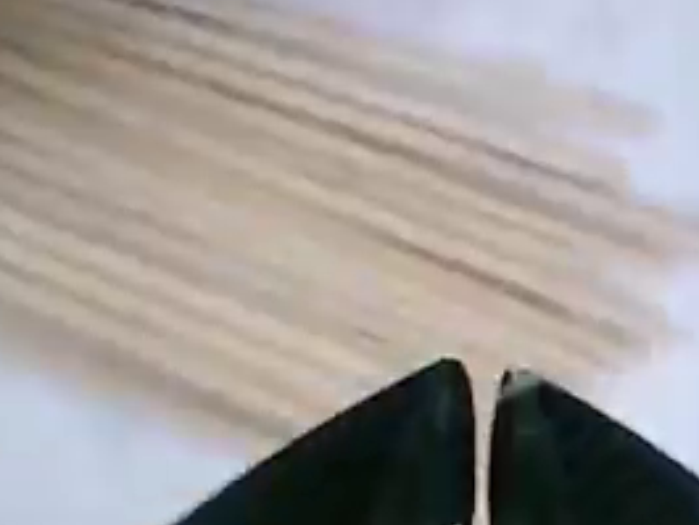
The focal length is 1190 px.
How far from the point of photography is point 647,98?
259mm

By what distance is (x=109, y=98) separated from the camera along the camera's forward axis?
10.52 inches

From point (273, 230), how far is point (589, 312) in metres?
0.072

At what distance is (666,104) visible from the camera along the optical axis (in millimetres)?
259

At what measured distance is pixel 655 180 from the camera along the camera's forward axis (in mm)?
259

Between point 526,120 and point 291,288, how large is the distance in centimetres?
6.4

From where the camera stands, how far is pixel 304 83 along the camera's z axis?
263mm

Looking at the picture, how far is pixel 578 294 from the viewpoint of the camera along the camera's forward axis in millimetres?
262

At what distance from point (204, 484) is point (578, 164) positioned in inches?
4.23

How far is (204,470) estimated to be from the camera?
0.884 feet

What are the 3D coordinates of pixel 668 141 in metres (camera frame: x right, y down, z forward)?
(0.071, -0.027, 0.259)

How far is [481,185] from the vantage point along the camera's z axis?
10.28 inches

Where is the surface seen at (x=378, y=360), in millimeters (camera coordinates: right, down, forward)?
(6, 22, 266)

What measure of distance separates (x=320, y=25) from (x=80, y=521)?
119 millimetres

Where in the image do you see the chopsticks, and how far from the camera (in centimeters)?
(188, 193), 26.5 centimeters
